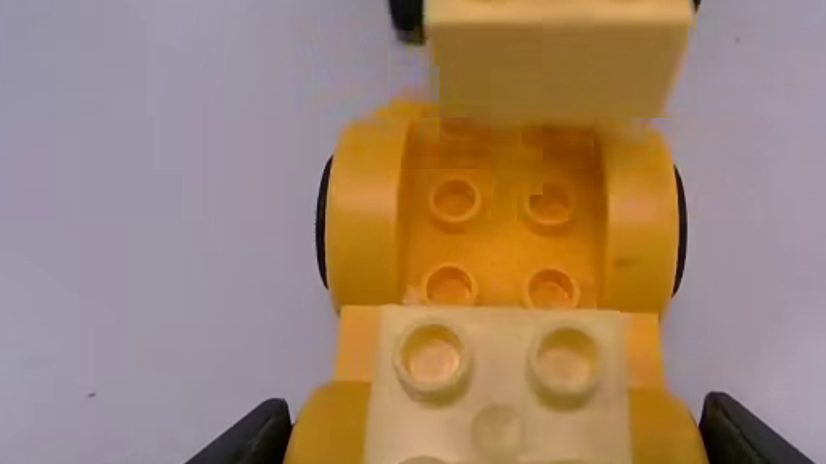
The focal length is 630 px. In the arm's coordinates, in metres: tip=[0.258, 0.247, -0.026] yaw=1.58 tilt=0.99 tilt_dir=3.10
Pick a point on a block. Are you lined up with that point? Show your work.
Block: pixel (561, 13)
Spot straight below the gripper: (497, 434)
Error right in the image ≈ 0.004 m
Error up in the image ≈ 0.037 m
Image right, in the arm's axes = (cos(yaw), sin(yaw)) = (cos(1.58), sin(1.58)) = (-0.009, 1.000)
Image up, in the arm's axes = (-sin(yaw), cos(yaw)) = (-1.000, -0.009)
Move = error right * image right + error up * image up = 0.004 * (-0.009, 1.000) + 0.037 * (-1.000, -0.009) = (-0.037, 0.004) m
New position = tip + move = (0.258, 0.247) + (-0.037, 0.004) = (0.221, 0.251) m
Distance to move = sqrt((-0.037)^2 + 0.004^2) = 0.037 m
Lined up (within 0.02 m)? 0.037 >= 0.02, so no
